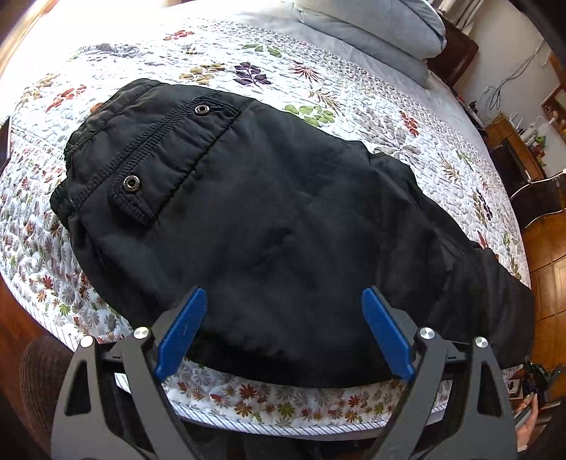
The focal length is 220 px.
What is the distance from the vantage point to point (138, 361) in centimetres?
4.9

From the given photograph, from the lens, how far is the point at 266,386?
0.467ft

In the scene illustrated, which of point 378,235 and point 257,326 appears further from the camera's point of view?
point 378,235

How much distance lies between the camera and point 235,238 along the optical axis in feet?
0.439

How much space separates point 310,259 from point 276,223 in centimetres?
3.3

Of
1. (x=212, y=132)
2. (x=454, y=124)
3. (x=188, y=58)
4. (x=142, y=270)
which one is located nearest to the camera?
(x=142, y=270)

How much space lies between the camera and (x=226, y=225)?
134mm

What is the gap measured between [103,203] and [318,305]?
0.159 m

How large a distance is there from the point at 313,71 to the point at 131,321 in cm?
52.1

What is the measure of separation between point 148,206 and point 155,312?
0.218 feet

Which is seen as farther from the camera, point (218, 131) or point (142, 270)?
point (218, 131)

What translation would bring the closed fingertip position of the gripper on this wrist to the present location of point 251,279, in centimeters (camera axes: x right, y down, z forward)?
(-2.0, -0.6, 0.2)

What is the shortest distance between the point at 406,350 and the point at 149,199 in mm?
156

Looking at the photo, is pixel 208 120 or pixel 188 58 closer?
pixel 208 120

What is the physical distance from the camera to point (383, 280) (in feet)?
0.504

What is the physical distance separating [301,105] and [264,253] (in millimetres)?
270

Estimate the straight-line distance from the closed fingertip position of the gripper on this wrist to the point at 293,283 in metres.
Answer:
0.010

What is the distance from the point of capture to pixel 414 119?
1.466ft

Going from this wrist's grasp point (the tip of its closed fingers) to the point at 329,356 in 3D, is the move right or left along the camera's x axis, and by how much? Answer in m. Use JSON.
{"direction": "right", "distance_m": 0.031}

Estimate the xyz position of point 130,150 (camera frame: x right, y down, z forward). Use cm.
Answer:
(-11.1, -6.0, 12.1)

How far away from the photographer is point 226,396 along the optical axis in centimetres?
13.0

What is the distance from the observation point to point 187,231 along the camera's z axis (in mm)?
127

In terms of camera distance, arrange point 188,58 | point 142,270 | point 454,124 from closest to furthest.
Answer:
point 142,270 → point 188,58 → point 454,124

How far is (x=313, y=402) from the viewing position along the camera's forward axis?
14.5 centimetres

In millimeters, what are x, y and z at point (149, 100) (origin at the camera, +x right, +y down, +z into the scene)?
(-121, -119, 141)

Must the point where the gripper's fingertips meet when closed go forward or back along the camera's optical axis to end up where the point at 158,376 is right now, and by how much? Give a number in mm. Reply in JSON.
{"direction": "back", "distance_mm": 81}

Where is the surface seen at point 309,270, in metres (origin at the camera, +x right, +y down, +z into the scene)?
(0.017, 0.025, 0.143)
